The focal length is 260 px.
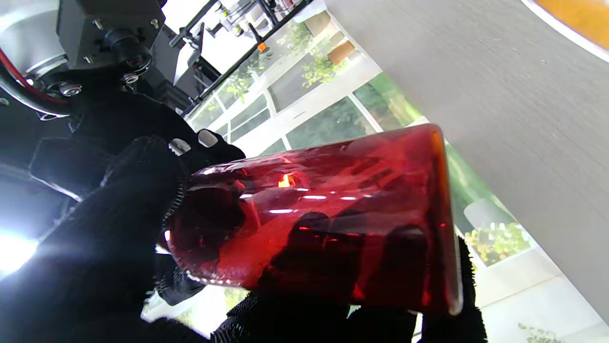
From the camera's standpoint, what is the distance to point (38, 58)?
13.6 cm

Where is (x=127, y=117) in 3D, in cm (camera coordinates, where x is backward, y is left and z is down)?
(-17.1, 11.2, -4.3)

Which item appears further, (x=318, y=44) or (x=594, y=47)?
(x=318, y=44)

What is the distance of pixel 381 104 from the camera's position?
607mm

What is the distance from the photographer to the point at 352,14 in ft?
1.899

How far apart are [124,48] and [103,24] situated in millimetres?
14

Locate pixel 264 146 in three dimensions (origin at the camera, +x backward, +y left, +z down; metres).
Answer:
(-0.777, 0.099, -0.105)

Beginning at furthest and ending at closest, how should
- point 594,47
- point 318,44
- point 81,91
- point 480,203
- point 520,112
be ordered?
1. point 318,44
2. point 480,203
3. point 520,112
4. point 81,91
5. point 594,47

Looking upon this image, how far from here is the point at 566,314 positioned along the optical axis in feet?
1.108

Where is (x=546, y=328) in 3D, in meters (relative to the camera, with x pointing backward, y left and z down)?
(-0.344, -0.337, 0.197)

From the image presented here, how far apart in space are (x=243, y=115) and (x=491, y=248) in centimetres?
77.4

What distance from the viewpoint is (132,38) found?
0.132m

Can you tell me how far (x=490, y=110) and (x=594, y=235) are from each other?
0.151 m

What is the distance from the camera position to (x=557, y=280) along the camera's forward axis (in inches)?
13.93

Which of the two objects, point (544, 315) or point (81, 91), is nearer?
point (81, 91)

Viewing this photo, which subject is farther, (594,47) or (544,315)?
(544,315)

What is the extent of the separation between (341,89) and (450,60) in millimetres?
419

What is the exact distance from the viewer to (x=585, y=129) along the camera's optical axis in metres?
0.178

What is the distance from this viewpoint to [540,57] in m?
0.177

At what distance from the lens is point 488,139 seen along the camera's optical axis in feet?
1.069

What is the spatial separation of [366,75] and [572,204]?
52.8 cm

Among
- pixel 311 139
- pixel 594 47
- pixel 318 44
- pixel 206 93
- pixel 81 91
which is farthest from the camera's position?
pixel 206 93

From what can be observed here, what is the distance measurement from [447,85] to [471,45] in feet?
0.342
